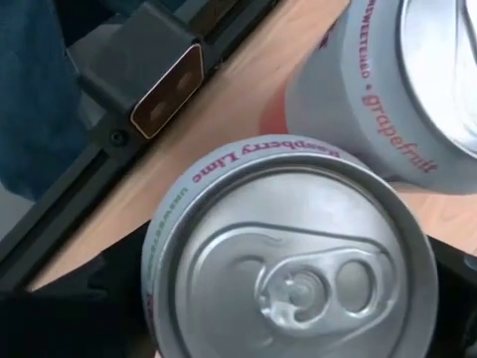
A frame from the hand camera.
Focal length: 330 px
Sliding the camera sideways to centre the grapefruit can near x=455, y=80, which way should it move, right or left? right
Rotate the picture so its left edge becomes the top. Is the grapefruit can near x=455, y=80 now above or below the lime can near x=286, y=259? below
